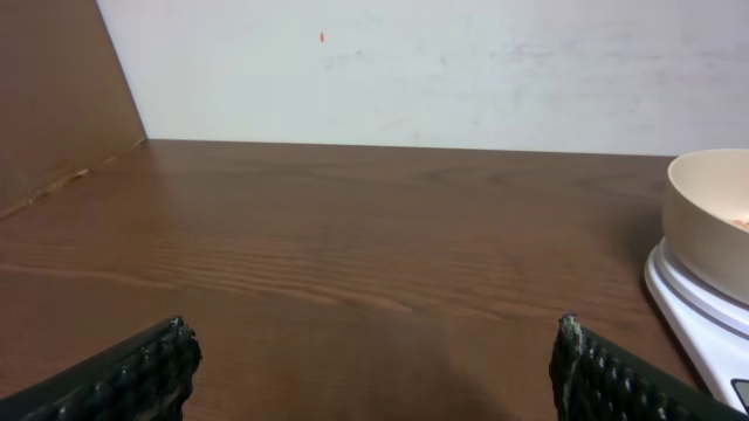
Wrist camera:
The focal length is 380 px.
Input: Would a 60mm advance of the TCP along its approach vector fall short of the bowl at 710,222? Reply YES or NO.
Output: YES
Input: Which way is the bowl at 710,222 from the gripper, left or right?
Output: right
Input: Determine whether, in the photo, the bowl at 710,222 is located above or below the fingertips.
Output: above
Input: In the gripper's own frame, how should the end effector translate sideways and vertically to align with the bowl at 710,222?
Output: right 219mm and down 43mm
